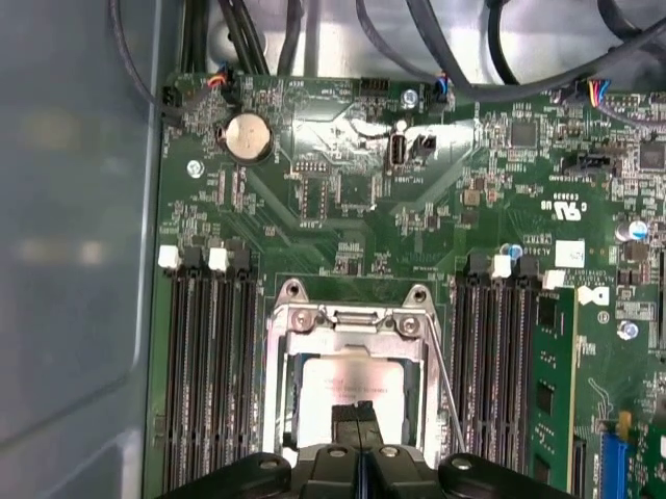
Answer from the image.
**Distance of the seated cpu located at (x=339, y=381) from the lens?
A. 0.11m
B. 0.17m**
B

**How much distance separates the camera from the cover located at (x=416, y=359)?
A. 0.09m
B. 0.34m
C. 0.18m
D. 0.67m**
C

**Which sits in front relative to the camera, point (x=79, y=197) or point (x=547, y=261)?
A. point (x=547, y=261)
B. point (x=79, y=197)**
B

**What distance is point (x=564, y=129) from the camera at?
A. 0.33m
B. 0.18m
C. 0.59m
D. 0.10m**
B

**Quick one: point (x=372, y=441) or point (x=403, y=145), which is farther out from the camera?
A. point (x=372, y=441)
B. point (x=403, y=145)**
B

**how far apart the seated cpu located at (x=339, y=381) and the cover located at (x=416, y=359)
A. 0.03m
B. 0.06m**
A

